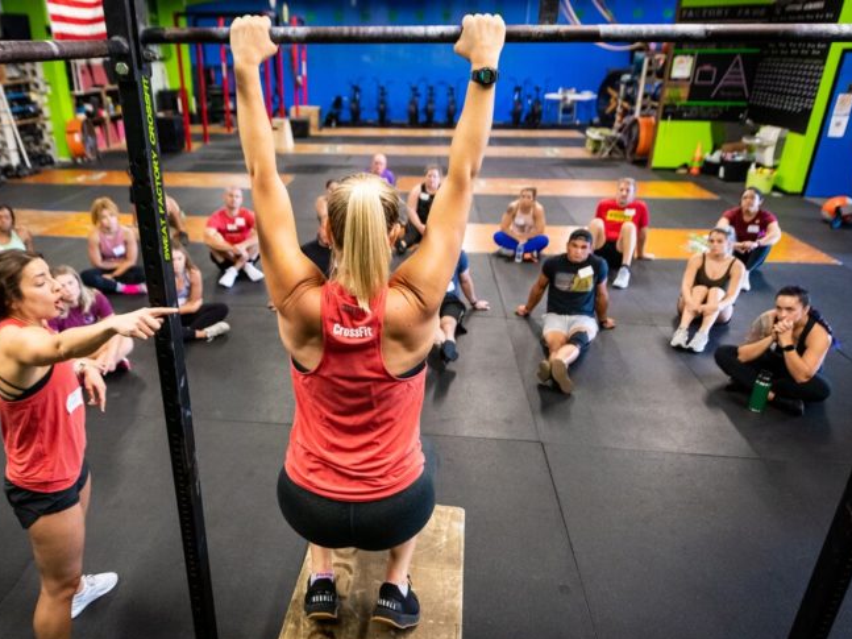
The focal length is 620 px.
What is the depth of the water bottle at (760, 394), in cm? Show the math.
Edges: (766, 372), (754, 412)
Real size ≈ 28.4 cm
Size in the image = sqrt((766 - 754)^2 + (412 - 372)^2) = 42 px
Depth = focal length * real size / size in the image = 620 * 28.4 / 42 = 419.2 cm
